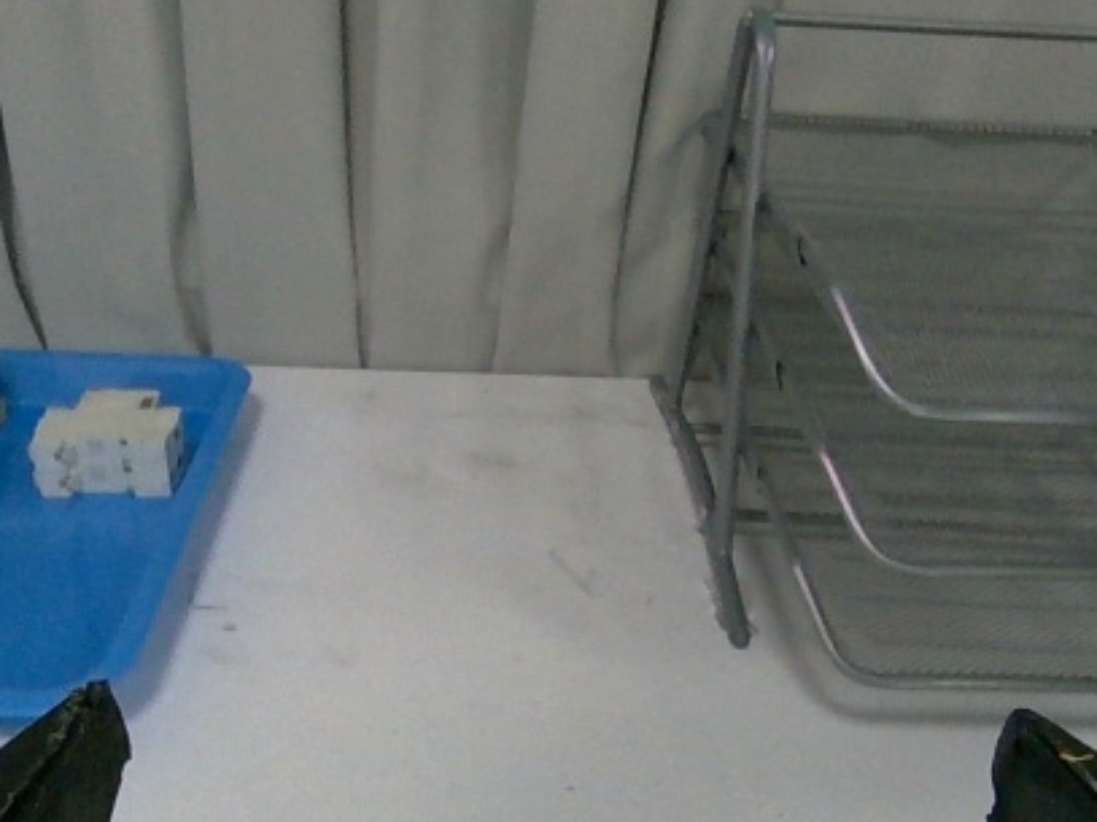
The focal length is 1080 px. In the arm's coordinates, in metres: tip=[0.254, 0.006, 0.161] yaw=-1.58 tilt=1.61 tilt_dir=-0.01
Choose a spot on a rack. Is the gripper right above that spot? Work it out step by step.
Rack: at (742, 351)
Where the gripper would land: below the picture
Error right in the picture ~ 0.140 m
Error up in the picture ~ 0.409 m
Picture right, in the arm's axes = (cos(yaw), sin(yaw)) = (cos(-1.58), sin(-1.58)) = (-0.009, -1.000)
Picture up, in the arm's axes = (-sin(yaw), cos(yaw)) = (1.000, -0.009)
Move = error right * picture right + error up * picture up = 0.140 * (-0.009, -1.000) + 0.409 * (1.000, -0.009) = (0.408, -0.144) m
New position = tip + move = (0.254, 0.006) + (0.408, -0.144) = (0.662, -0.138) m
Length of the move = sqrt(0.408**2 + (-0.144)**2) = 0.433 m
Lined up (within 0.02 m)? 0.433 >= 0.02, so no
